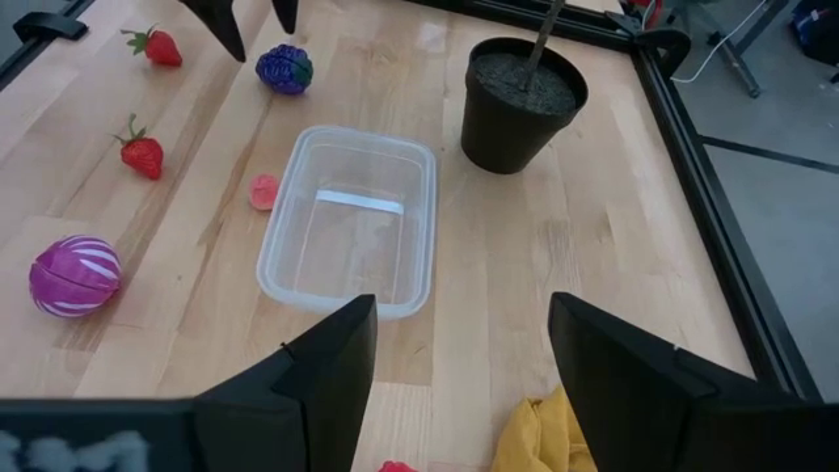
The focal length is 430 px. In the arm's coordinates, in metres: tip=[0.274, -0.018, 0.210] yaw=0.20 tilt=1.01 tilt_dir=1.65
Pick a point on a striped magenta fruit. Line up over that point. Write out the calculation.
Striped magenta fruit: pixel (76, 270)
Going straight down, the gripper lands at: (376, 457)
Gap right in the image ≈ -0.205 m
Gap up in the image ≈ 0.093 m
Image right, in the arm's axes = (cos(yaw), sin(yaw)) = (cos(0.20), sin(0.20)) = (0.980, 0.199)
Image up, in the arm's axes = (-sin(yaw), cos(yaw)) = (-0.199, 0.980)
Move = gap right × image right + gap up × image up = -0.205 × (0.980, 0.199) + 0.093 × (-0.199, 0.980) = (-0.219, 0.050) m
Target = tip + move = (0.274, -0.018) + (-0.219, 0.050) = (0.055, 0.032) m
Length of the move = √((-0.219)² + 0.050²) = 0.225 m
Already lined up (within 0.02 m)? 0.225 ≥ 0.02, so no
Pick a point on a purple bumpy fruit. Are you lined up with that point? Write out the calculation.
Purple bumpy fruit: pixel (283, 64)
Going straight down, the gripper lands at: (376, 457)
Gap right in the image ≈ -0.122 m
Gap up in the image ≈ 0.348 m
Image right, in the arm's axes = (cos(yaw), sin(yaw)) = (cos(0.20), sin(0.20)) = (0.980, 0.199)
Image up, in the arm's axes = (-sin(yaw), cos(yaw)) = (-0.199, 0.980)
Move = gap right × image right + gap up × image up = -0.122 × (0.980, 0.199) + 0.348 × (-0.199, 0.980) = (-0.189, 0.317) m
Target = tip + move = (0.274, -0.018) + (-0.189, 0.317) = (0.085, 0.299) m
Length of the move = √((-0.189)² + 0.317²) = 0.369 m
Lined up (within 0.02 m)? 0.369 ≥ 0.02, so no
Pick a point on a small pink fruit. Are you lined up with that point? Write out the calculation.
Small pink fruit: pixel (264, 184)
Going straight down, the gripper lands at: (376, 457)
Gap right in the image ≈ -0.115 m
Gap up in the image ≈ 0.209 m
Image right, in the arm's axes = (cos(yaw), sin(yaw)) = (cos(0.20), sin(0.20)) = (0.980, 0.199)
Image up, in the arm's axes = (-sin(yaw), cos(yaw)) = (-0.199, 0.980)
Move = gap right × image right + gap up × image up = -0.115 × (0.980, 0.199) + 0.209 × (-0.199, 0.980) = (-0.154, 0.182) m
Target = tip + move = (0.274, -0.018) + (-0.154, 0.182) = (0.120, 0.164) m
Length of the move = √((-0.154)² + 0.182²) = 0.238 m
Lined up (within 0.02 m)? 0.238 ≥ 0.02, so no
